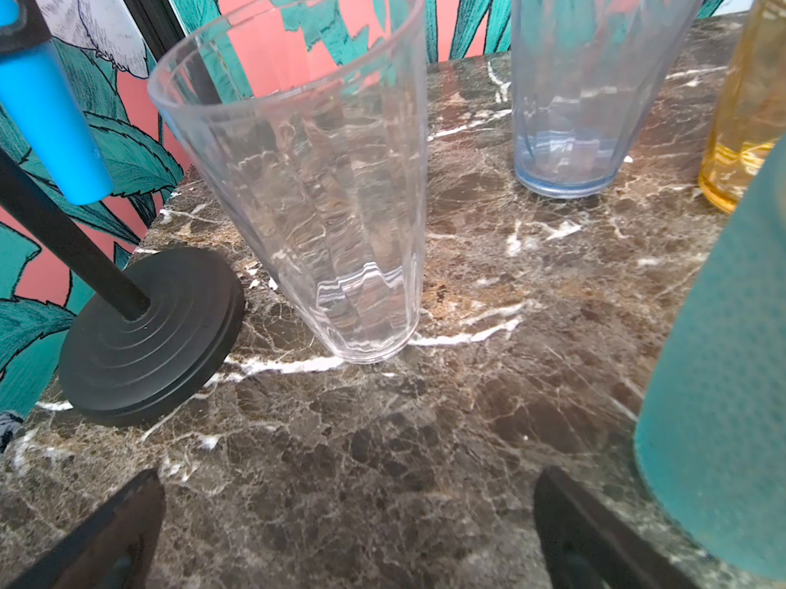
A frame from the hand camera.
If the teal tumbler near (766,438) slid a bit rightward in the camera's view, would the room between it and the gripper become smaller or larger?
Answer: Larger.
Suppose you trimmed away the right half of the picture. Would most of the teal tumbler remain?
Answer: No.
